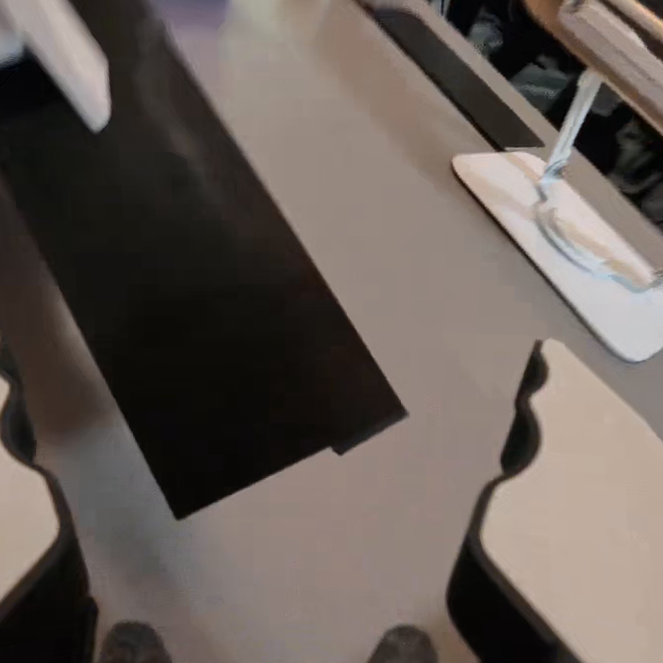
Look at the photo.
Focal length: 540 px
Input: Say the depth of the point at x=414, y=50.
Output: Roughly 625 millimeters
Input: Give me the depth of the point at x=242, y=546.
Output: Roughly 198 millimeters
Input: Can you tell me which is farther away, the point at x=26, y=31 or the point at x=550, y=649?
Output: The point at x=26, y=31
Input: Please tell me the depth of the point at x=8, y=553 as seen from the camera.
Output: Roughly 64 millimeters
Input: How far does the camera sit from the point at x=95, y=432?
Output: Roughly 194 millimeters
